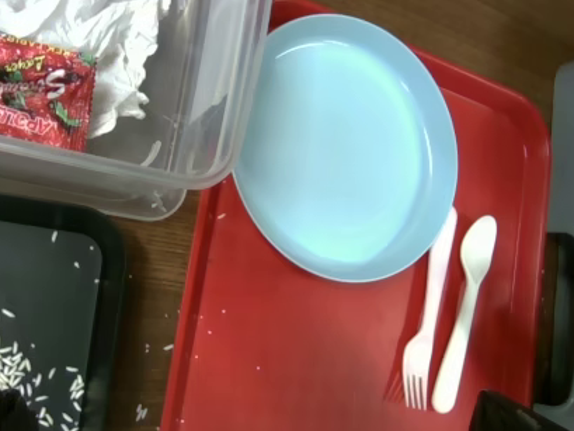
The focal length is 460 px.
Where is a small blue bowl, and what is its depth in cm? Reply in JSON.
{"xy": [347, 171], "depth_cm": 32.9}
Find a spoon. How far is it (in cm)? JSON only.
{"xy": [479, 243], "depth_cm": 36.2}
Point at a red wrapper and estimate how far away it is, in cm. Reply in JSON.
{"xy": [4, 84], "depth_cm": 22.0}
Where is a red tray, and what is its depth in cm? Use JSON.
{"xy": [291, 427], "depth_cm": 30.6}
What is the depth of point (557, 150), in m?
0.412
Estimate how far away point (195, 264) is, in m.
0.281
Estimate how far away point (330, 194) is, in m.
0.323
